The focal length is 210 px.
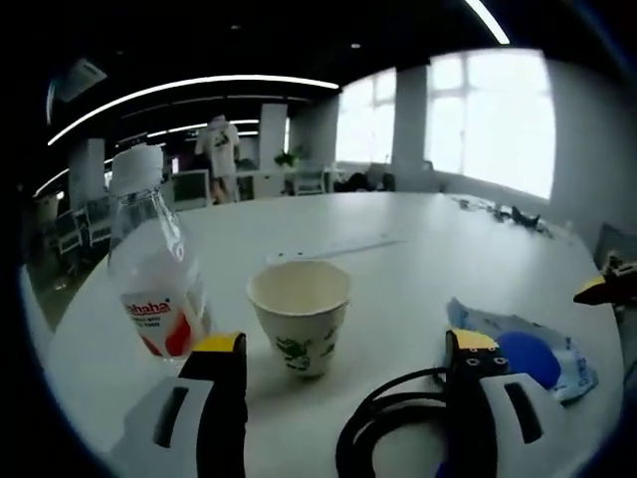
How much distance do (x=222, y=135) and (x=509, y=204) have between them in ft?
10.568

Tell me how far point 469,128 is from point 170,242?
2740 millimetres

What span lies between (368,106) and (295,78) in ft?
4.810

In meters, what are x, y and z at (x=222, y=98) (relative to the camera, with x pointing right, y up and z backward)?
(-2.647, 3.320, -3.335)

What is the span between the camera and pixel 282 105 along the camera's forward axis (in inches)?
177.03

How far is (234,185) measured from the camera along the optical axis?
2266 mm

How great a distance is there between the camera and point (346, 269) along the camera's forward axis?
0.329 metres

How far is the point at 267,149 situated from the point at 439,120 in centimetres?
415.0

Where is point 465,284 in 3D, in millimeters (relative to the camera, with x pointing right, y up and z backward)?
(201, -62, -292)

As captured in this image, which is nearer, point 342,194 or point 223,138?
point 342,194

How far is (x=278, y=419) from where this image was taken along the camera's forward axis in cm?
11.0

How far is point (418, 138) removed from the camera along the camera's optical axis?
8.184 ft

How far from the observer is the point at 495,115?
1500 millimetres

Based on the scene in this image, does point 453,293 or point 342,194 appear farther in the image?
point 342,194

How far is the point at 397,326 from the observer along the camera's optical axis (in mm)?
214

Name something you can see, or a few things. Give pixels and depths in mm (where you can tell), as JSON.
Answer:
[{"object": "coiled black cable", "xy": [383, 439]}, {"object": "long white strip", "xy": [333, 249], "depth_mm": 396}, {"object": "paper cup", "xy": [300, 314], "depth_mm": 114}, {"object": "clear bottle", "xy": [149, 264]}, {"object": "round white table", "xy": [417, 269], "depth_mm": 337}]

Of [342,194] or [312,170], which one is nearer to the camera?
[342,194]

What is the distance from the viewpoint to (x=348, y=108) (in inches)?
140.59
